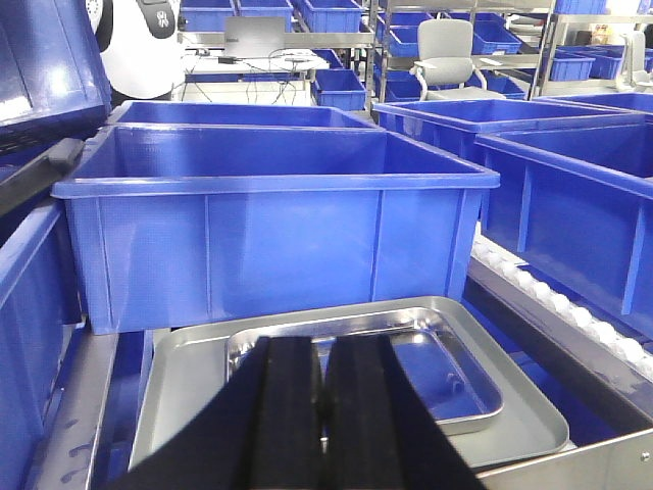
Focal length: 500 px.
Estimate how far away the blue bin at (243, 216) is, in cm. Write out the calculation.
Actual size ≈ 44.4 cm
Edges: (71, 233), (480, 195)
Size in pixels = √((480 - 71)² + (233 - 195)²) = 411 px
Depth = focal length × actual size / size in pixels = 500 × 44.4 / 411 = 54.0 cm
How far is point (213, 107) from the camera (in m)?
1.039
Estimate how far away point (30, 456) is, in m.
0.380
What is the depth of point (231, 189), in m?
0.512
